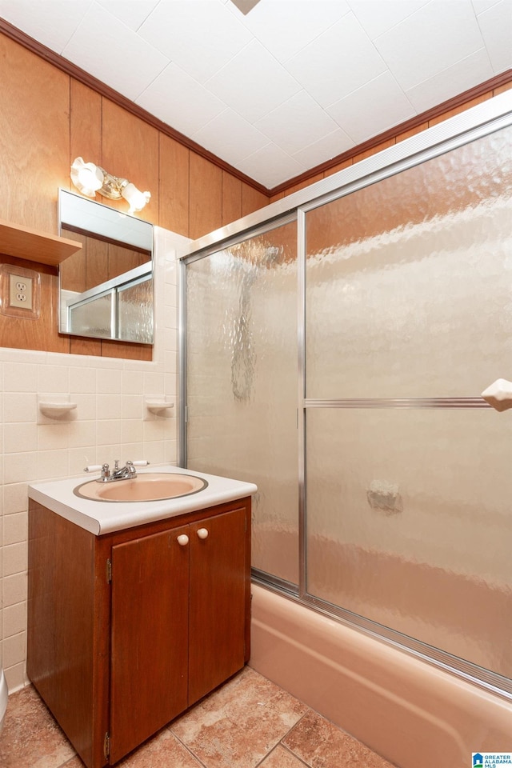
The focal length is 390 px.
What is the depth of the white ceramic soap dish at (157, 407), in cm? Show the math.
Opposite edges: (145, 405), (174, 406)
Real span ≈ 14.2 cm
Span in the image = √((174 - 145)² + (406 - 405)²) = 29 px
Depth = focal length × real span / span in the image = 390 × 14.2 / 29 = 191.0 cm
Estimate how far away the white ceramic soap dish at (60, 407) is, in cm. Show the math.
Opposite edges: (37, 406), (77, 406)
Real span ≈ 15.5 cm
Span in the image = 77 - 37 = 40 px
Depth = focal length × real span / span in the image = 390 × 15.5 / 40 = 151.1 cm
